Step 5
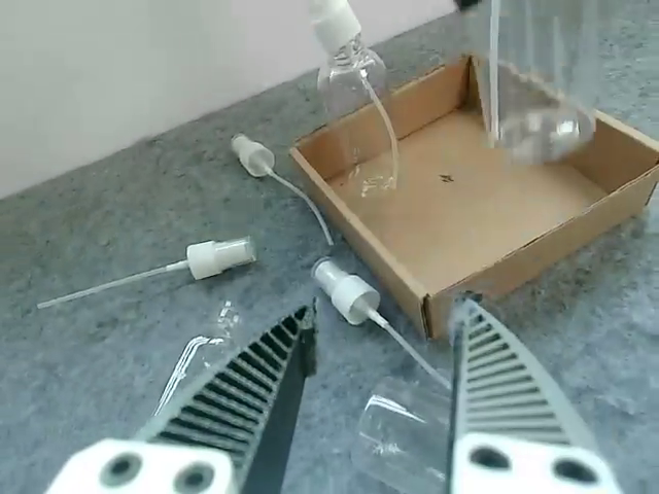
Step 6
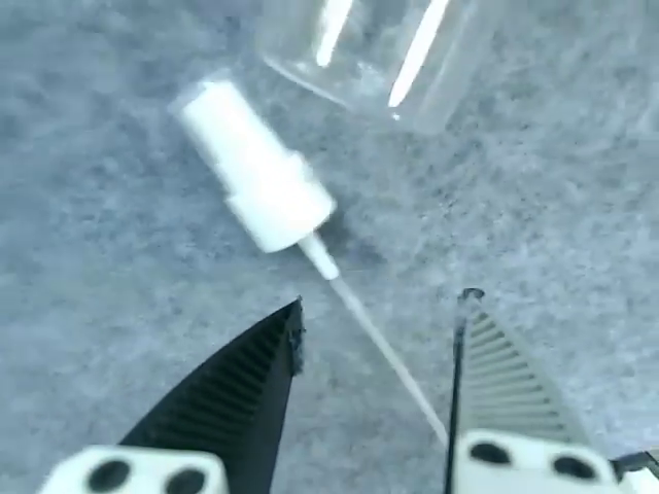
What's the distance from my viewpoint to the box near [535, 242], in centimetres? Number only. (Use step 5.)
22
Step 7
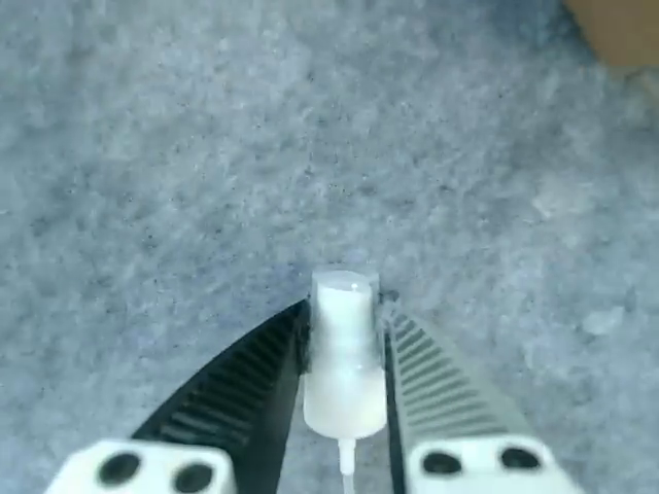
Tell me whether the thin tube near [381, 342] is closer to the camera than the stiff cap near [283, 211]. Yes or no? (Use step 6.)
no
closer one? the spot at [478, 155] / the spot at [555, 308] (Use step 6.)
spot at [478, 155]
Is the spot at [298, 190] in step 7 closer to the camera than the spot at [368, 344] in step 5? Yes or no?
yes
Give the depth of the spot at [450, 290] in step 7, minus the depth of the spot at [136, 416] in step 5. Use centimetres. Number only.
-13
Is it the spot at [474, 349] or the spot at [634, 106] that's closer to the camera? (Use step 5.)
spot at [474, 349]
